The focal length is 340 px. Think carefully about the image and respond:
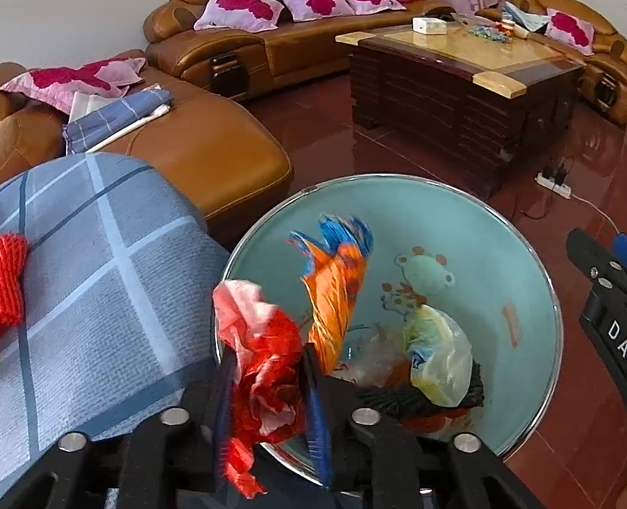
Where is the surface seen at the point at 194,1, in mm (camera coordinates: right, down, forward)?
(-711, -1703, 1676)

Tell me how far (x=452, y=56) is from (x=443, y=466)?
1.30 meters

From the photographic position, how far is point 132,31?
1.78m

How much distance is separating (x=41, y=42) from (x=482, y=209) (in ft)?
8.72

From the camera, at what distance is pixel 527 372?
18.1 cm

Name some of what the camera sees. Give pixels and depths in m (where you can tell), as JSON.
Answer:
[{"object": "pale plastic bag", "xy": [440, 354]}, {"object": "light blue trash bin", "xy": [534, 294], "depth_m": 0.194}, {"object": "blue checked cloth", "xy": [91, 294], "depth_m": 0.190}]

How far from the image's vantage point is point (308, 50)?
5.611 ft

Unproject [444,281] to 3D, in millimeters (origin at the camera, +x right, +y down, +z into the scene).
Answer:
(124, 24, 301)

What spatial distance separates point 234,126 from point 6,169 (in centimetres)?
76.8

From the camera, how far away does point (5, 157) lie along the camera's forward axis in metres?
0.70

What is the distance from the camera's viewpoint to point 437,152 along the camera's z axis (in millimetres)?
1245

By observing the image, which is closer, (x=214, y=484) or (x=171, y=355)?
(x=214, y=484)

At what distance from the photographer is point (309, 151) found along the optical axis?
1.42 meters

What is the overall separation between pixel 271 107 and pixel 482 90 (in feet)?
3.90

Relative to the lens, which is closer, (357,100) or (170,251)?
(170,251)

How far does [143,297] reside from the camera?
18.2cm

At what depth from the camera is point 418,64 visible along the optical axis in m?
1.03

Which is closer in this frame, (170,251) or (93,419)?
(93,419)
